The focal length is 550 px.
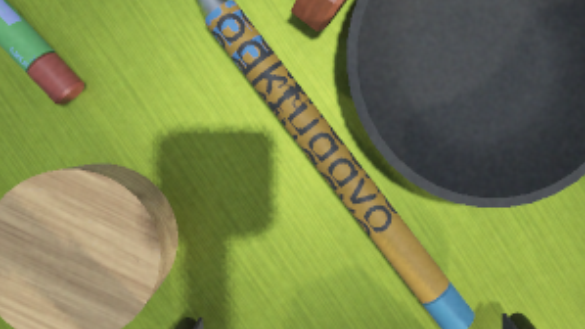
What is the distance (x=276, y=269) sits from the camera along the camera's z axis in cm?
18.6

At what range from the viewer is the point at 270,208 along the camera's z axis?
185 mm

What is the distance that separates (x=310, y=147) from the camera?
173 millimetres

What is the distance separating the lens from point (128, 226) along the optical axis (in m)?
0.158

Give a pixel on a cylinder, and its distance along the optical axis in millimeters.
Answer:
[77,251], 158 millimeters

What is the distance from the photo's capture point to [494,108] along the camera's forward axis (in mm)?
180

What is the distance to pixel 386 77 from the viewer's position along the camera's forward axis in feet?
0.574

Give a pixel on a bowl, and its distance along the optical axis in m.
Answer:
[492,57], 0.179 m

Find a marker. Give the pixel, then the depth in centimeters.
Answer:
[331, 155], 17.2 centimeters

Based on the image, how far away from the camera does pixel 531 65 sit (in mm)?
179
